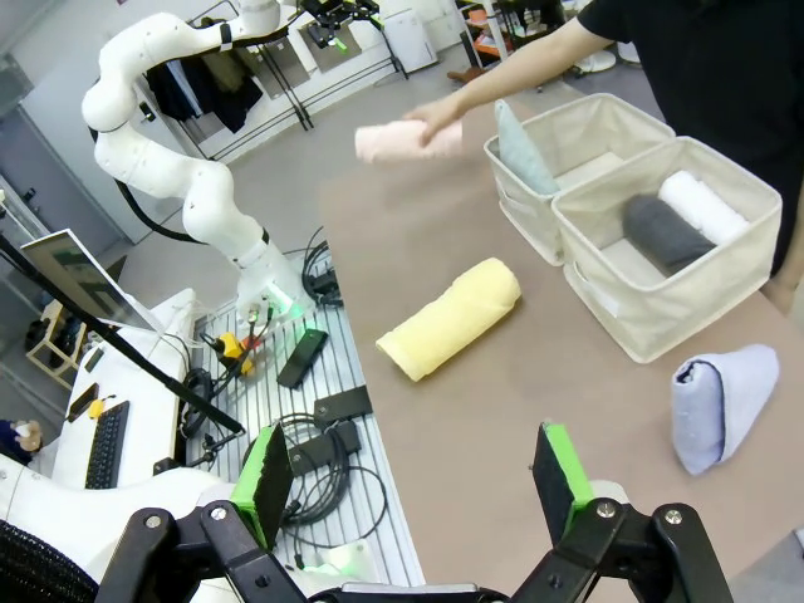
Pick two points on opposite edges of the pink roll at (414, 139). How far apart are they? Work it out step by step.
Actual size ≈ 23.2 cm
Endpoints: (355, 144), (462, 136)
Apparent size = √((462 − 355)² + (144 − 136)²) = 107 px
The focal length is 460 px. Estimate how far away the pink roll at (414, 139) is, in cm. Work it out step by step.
Distance = focal length × actual size ÷ apparent size = 460 × 23.2 ÷ 107 = 99.7 cm
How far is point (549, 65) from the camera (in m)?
0.769
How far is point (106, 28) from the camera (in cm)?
280.6
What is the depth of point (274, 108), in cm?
406.0
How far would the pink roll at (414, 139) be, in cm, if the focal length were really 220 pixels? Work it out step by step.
Distance = focal length × actual size ÷ apparent size = 220 × 23.2 ÷ 107 = 47.7 cm
